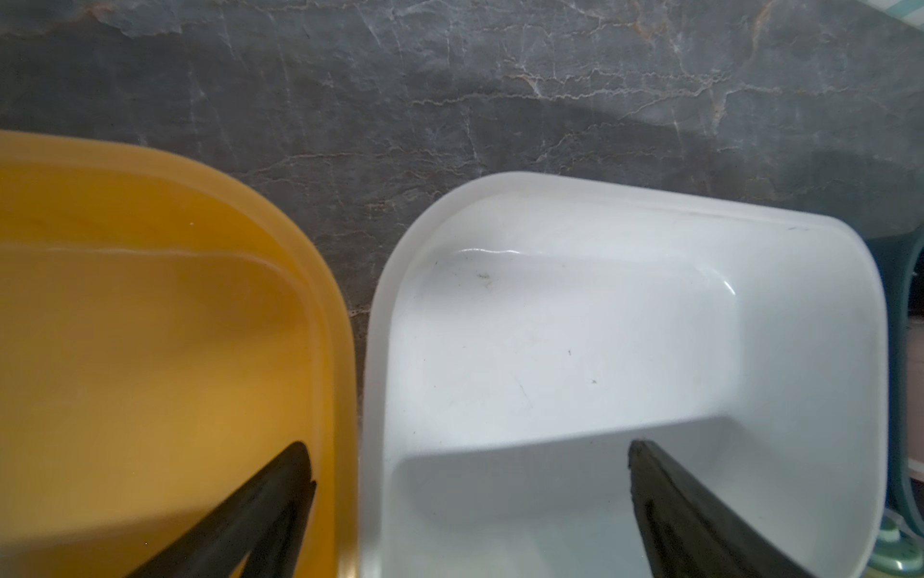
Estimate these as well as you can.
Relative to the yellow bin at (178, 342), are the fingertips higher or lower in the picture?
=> Lower.
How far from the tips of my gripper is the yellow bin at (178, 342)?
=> Approximately 0.116 metres.
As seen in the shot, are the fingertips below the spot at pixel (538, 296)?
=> Yes.
